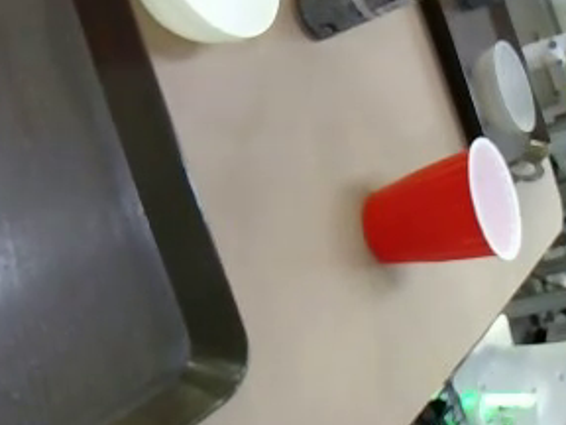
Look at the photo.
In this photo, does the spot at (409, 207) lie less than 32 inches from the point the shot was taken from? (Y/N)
Y
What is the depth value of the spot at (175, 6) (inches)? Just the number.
15.4
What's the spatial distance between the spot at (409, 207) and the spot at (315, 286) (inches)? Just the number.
4.0
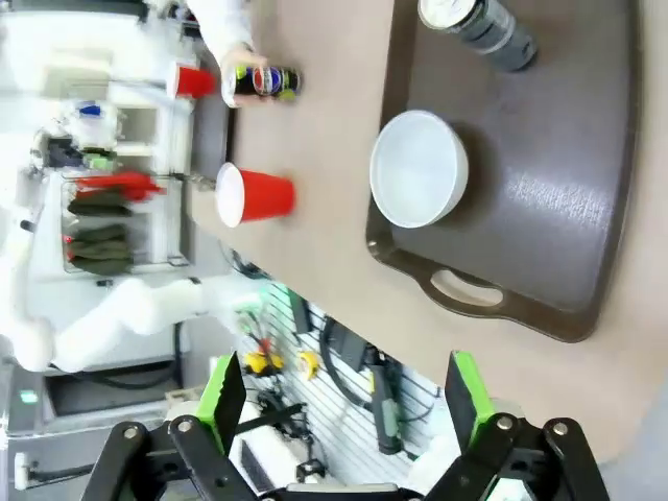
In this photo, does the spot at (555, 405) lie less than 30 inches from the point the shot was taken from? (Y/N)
Y
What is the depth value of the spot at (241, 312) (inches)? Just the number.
41.3
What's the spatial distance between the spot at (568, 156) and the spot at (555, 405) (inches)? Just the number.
9.1
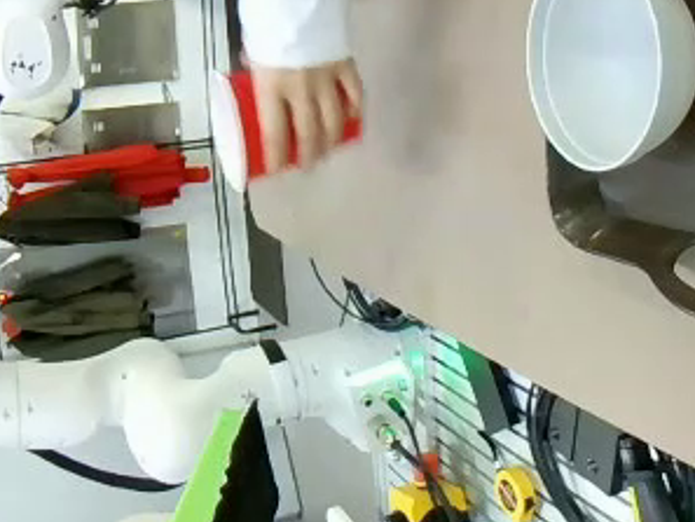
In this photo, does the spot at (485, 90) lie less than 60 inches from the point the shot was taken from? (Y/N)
Y
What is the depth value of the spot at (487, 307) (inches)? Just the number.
25.9
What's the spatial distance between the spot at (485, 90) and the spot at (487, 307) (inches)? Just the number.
6.7
